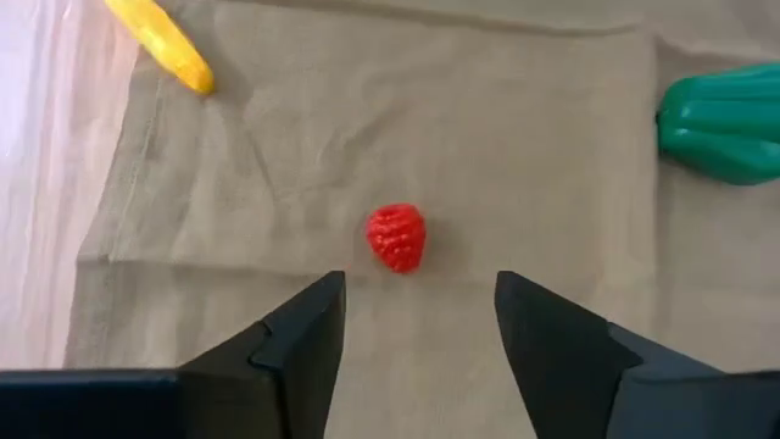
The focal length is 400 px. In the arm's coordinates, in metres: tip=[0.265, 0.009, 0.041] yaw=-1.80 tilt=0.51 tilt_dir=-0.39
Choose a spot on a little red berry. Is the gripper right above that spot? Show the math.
Little red berry: at (399, 238)
Where the gripper would land: (406, 289)
Gap right in the image ≈ -0.004 m
Gap up in the image ≈ 0.019 m
Image right, in the arm's axes = (cos(yaw), sin(yaw)) = (cos(-1.80), sin(-1.80)) = (-0.227, -0.974)
Image up, in the arm's axes = (-sin(yaw), cos(yaw)) = (0.974, -0.227)
Move = gap right × image right + gap up × image up = -0.004 × (-0.227, -0.974) + 0.019 × (0.974, -0.227) = (0.019, 0.000) m
Target = tip + move = (0.265, 0.009) + (0.019, 0.000) = (0.284, 0.009) m
Distance to move = √(0.019² + 0.000²) = 0.019 m
Lined up (within 0.02 m)? 0.019 < 0.02, so yes
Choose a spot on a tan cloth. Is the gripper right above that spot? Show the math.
Tan cloth: at (512, 145)
Where the gripper would land: (406, 289)
Gap right in the image ≈ 0.047 m
Gap up in the image ≈ 0.061 m
Image right, in the arm's axes = (cos(yaw), sin(yaw)) = (cos(-1.80), sin(-1.80)) = (-0.227, -0.974)
Image up, in the arm's axes = (-sin(yaw), cos(yaw)) = (0.974, -0.227)
Move = gap right × image right + gap up × image up = 0.047 × (-0.227, -0.974) + 0.061 × (0.974, -0.227) = (0.049, -0.060) m
Target = tip + move = (0.265, 0.009) + (0.049, -0.060) = (0.314, -0.051) m
Distance to move = √(0.049² + (-0.060)²) = 0.077 m
Lined up (within 0.02 m)? 0.077 ≥ 0.02, so no
